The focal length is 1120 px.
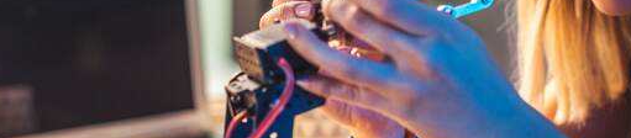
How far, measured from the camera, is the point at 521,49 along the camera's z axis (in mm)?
1172

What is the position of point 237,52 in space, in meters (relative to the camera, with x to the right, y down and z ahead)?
(-0.04, -0.01, 0.61)

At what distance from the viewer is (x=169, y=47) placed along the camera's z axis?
1317mm

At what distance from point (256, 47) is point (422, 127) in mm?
98

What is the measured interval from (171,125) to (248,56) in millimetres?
745

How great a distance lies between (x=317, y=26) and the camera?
1.95 feet

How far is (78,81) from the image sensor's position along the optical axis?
1266 mm

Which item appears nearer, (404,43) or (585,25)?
(404,43)

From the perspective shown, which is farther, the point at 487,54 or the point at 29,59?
the point at 29,59

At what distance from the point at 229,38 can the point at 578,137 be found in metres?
0.63

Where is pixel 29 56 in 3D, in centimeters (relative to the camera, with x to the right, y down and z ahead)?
(-31, -1, 124)

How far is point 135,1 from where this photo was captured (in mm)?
1293

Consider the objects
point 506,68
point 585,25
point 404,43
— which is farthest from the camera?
point 506,68

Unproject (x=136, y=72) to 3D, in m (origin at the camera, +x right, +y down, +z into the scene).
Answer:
(-0.21, 0.00, 1.30)

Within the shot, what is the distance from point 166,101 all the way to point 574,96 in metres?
0.47

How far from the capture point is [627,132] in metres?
1.21

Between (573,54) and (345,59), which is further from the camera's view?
(573,54)

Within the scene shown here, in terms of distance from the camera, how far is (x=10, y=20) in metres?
1.22

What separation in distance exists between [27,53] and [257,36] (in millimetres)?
704

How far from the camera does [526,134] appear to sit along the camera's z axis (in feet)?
2.09

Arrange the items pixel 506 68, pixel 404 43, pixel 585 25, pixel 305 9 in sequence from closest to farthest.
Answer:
pixel 404 43 < pixel 305 9 < pixel 585 25 < pixel 506 68

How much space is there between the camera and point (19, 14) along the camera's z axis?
1.23m

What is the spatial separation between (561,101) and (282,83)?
64 cm
